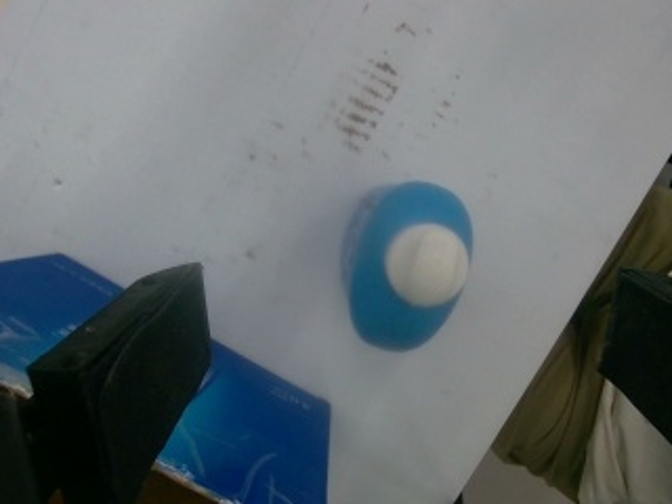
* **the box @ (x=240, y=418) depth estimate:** 282 mm.
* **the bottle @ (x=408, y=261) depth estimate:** 176 mm.
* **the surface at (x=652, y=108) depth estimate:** 361 mm.
